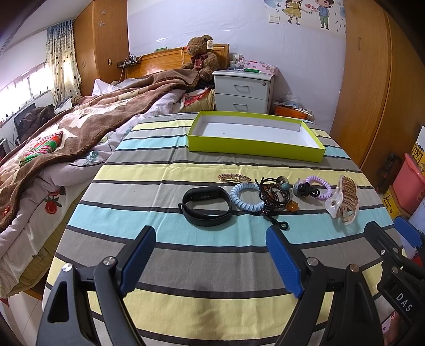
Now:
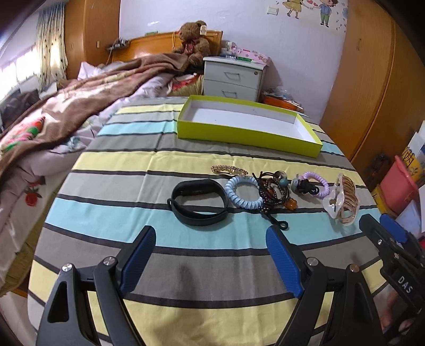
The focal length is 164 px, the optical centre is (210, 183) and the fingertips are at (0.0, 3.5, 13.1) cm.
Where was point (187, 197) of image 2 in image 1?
[197, 202]
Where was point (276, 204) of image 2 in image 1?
[277, 206]
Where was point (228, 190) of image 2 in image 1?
[232, 195]
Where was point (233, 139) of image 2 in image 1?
[240, 150]
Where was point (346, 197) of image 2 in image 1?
[345, 196]
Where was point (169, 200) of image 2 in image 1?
[180, 204]
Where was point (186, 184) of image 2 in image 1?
[194, 190]
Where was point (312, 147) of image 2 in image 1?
[315, 152]
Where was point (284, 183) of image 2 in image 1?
[285, 187]
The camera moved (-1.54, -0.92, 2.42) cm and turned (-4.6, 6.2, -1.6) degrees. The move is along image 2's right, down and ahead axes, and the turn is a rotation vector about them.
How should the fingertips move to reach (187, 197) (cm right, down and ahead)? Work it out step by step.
In image 1: (197, 202)
Lens distortion: small
Corrected for the turn = (197, 202) rotated by (4.6, -6.2, 1.6) degrees = (179, 188)
Shift in y = 188 − 197 = -9 px, too small to triangulate
Depth by eye ≈ 19.0 cm
Right of the camera = (x − centre x) × depth / focal length = (187 − 210) × 19.0 / 164 = -2.7 cm
Down from the camera = (y − centre y) × depth / focal length = (197 − 183) × 19.0 / 164 = 1.6 cm
From the fingertips = (right, down, depth) − fingertips = (-2.7, 1.6, 19.0) − (0.0, 3.5, 13.1) = (-2.7, -1.9, 5.9) cm
Would closing now pinch that exact spot? no
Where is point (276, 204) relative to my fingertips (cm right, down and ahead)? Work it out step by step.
In image 1: (277, 206)
Lens distortion: small
Corrected for the turn = (277, 206) rotated by (4.6, -6.2, 1.6) degrees = (256, 194)
Shift in x = 256 − 276 = -20 px
Pixels from centre = 256 − 210 = 46 px
Depth = (focal length × move right − pixels from centre × move ahead) / shift = (164 × (-1.54) − 46 × 2.42) / (-20) = (-252.56 − 111.32) / (-20) = -363.88 / (-20) = 18.2 cm
Right of the camera ≈ 7.9 cm
Down from the camera ≈ 2.5 cm
From the fingertips = (right, down, depth) − fingertips = (7.9, 2.5, 18.2) − (0.0, 3.5, 13.1) = (7.9, -1.0, 5.1) cm
Would closing now pinch that exact spot? no
